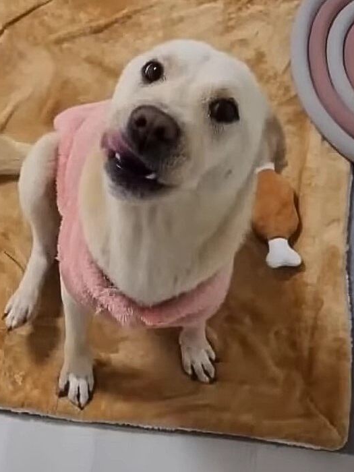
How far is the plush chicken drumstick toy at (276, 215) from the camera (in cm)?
163.2
